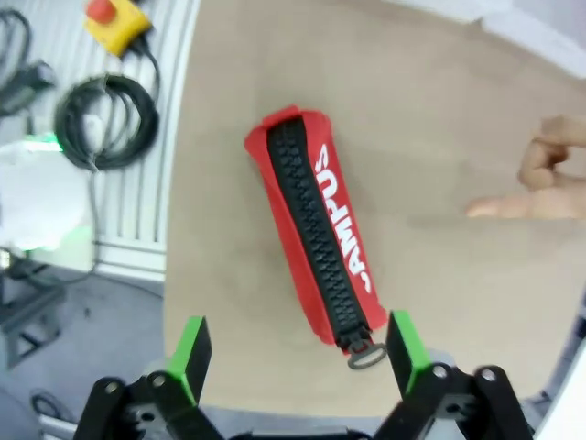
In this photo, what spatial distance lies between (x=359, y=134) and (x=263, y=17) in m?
0.16

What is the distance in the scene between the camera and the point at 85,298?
48.49 inches

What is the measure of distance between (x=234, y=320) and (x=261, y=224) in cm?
11.0

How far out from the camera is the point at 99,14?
0.31 m

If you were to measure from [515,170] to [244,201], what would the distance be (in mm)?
317

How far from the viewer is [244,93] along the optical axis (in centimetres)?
30.7

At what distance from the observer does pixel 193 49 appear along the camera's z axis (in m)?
0.30

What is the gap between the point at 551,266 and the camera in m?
0.36

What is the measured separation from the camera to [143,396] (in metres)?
0.09

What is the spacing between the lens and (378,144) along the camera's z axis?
321 millimetres

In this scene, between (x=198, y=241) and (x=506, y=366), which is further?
(x=506, y=366)

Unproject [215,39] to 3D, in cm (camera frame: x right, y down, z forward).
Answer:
(-7.9, -19.0, 29.6)

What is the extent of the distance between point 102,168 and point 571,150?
2.123 ft

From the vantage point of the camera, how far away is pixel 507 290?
35.9 cm

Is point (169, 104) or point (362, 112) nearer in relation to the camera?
point (362, 112)

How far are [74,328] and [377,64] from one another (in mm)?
1578

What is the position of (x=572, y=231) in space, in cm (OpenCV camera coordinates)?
(39.4, 0.7, 35.1)

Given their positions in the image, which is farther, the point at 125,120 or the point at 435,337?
the point at 125,120

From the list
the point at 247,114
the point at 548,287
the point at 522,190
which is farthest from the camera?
the point at 548,287

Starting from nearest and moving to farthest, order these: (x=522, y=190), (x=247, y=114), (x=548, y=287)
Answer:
(x=247, y=114) < (x=522, y=190) < (x=548, y=287)

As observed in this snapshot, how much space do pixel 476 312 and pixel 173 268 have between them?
0.36 meters

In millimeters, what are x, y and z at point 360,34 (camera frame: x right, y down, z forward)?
(69, -199, 301)

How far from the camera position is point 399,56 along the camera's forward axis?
306mm
